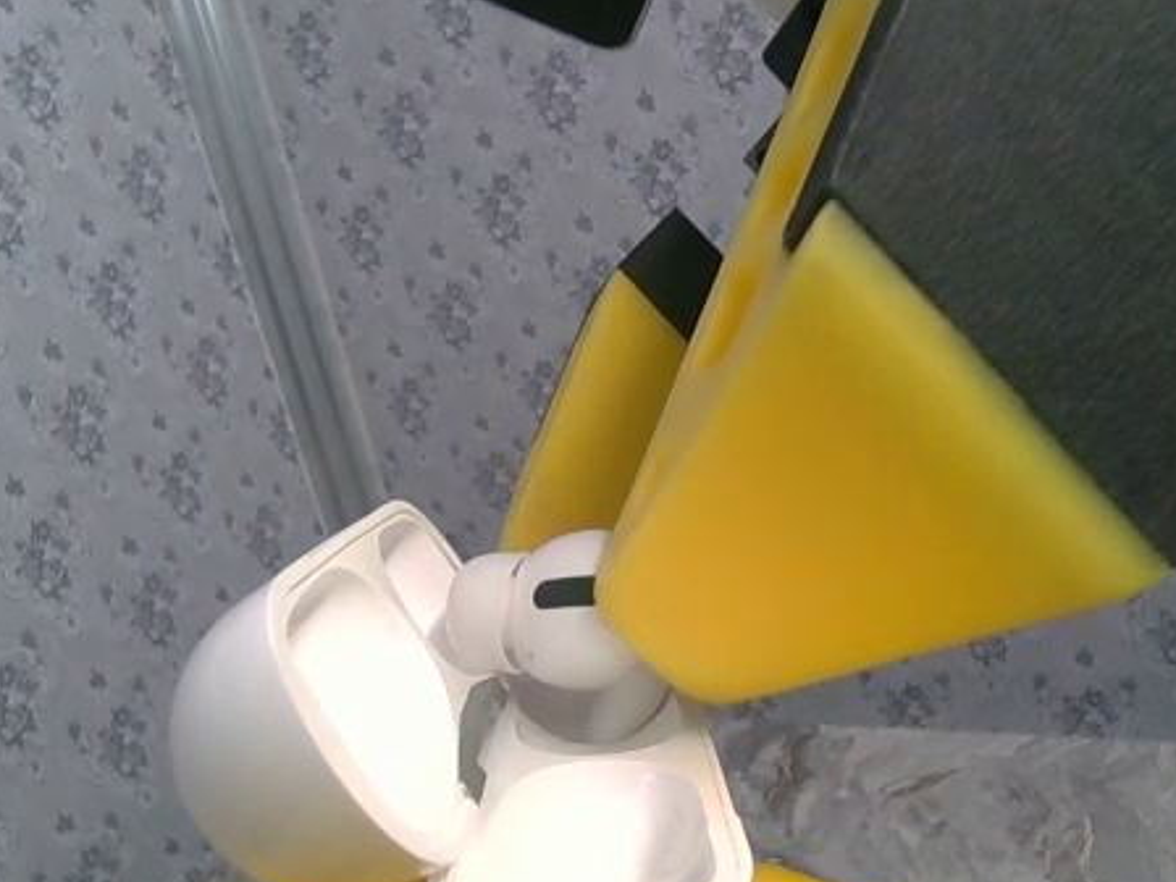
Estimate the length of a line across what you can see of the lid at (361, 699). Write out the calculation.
Real size ≈ 2.2 cm
Opposite edges: (171, 724), (470, 686)
Size in the image = √((470 − 171)² + (724 − 686)²) = 301 px
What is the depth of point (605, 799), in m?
0.071
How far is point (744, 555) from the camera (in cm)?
7.0
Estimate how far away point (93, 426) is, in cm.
64.0
